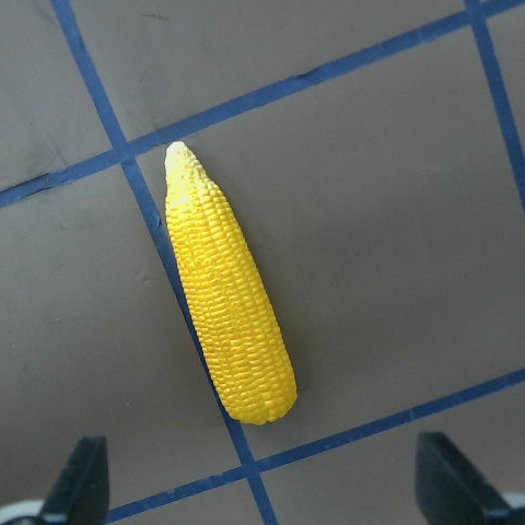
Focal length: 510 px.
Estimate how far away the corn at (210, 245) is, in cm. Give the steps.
Real size ~ 18.0 cm
Opposite edges: (177, 142), (267, 421)
Apparent size = sqrt((267 - 177)**2 + (421 - 142)**2) = 293 px
Depth = focal length * real size / apparent size = 510 * 18.0 / 293 = 31.3 cm
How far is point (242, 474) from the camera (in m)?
0.368
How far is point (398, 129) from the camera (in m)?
0.329
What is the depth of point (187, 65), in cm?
32.2
